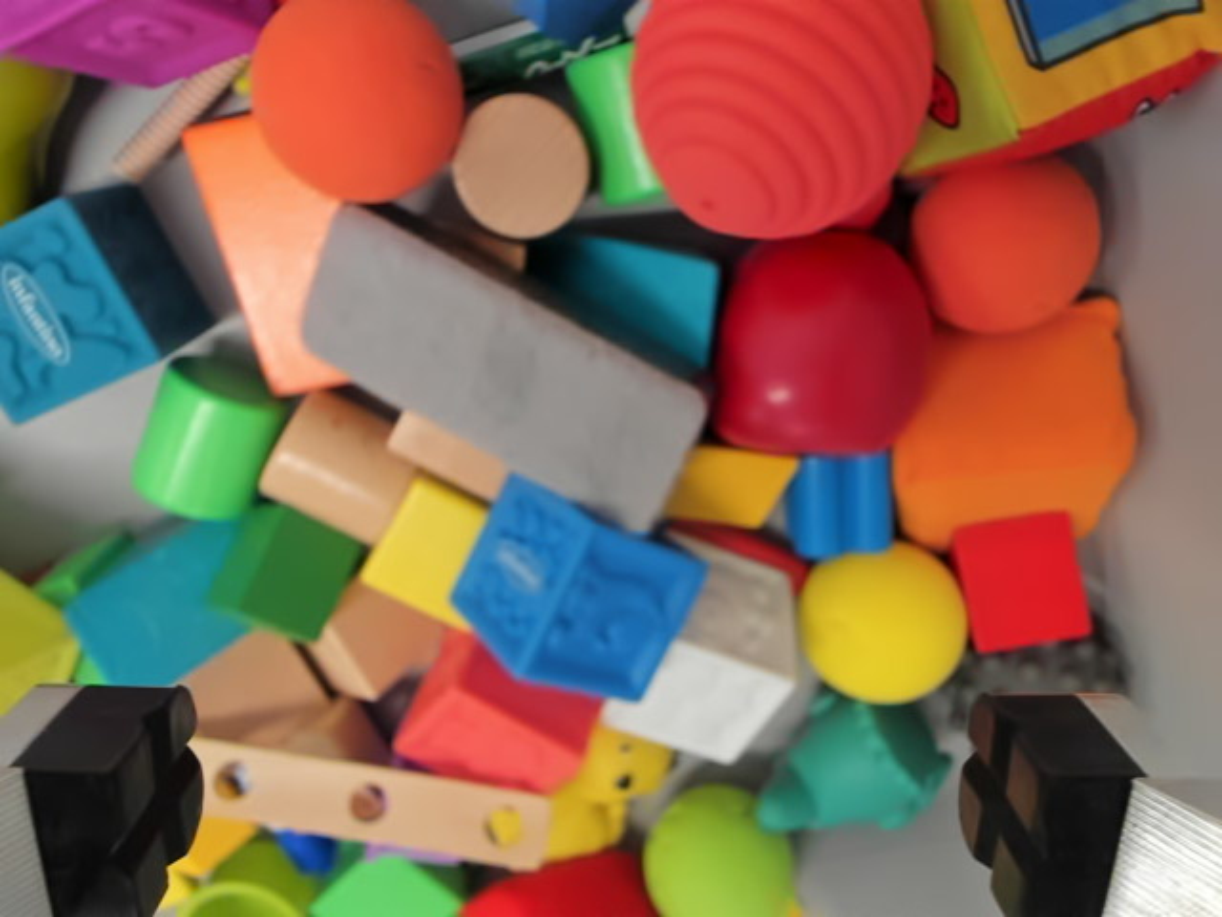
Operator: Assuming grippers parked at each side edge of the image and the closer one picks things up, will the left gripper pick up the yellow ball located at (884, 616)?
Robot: No
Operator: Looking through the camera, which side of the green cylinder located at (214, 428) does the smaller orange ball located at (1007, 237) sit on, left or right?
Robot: Right
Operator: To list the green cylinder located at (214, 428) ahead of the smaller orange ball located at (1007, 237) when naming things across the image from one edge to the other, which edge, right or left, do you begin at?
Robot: Left
